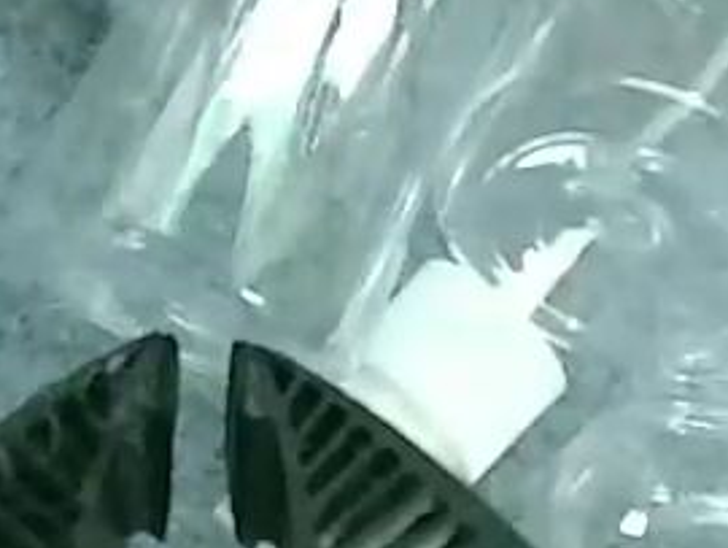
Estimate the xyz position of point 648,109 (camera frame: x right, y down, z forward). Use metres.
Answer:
(0.040, -0.023, 0.172)

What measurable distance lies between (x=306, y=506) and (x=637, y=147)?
0.291 ft

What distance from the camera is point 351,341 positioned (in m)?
0.145

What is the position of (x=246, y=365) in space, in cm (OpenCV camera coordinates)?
(-1.1, 0.9, 11.8)

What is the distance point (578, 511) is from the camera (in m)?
0.156

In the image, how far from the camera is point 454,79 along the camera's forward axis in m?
0.161

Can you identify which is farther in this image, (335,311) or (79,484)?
(335,311)

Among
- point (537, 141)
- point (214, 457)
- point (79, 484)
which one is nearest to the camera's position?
point (79, 484)

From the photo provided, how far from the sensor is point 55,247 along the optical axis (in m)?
0.143

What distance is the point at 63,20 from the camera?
14.8 centimetres

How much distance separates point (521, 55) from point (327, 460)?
8.1 centimetres

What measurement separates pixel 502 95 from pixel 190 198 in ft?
0.150

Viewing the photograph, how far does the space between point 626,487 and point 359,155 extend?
0.177 feet

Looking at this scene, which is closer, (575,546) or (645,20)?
(575,546)

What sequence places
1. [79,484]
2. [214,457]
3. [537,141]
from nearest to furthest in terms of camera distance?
[79,484] → [214,457] → [537,141]

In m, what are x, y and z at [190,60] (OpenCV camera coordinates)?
(-0.022, -0.027, 0.152)

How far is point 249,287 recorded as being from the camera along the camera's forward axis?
0.148 meters

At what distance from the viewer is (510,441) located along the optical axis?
14.4cm

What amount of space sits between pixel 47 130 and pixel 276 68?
0.099ft

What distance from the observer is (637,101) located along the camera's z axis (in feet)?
0.563

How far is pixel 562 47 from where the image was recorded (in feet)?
0.558

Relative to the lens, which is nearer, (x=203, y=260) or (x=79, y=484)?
(x=79, y=484)

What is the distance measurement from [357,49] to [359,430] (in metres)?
0.063
